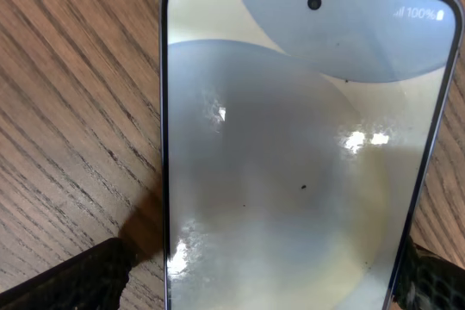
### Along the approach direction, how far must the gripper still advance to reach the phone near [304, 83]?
1.0 centimeters.

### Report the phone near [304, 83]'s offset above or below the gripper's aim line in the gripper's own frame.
Up by 5.6 centimeters.

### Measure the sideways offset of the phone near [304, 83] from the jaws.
Right by 1.2 centimeters.

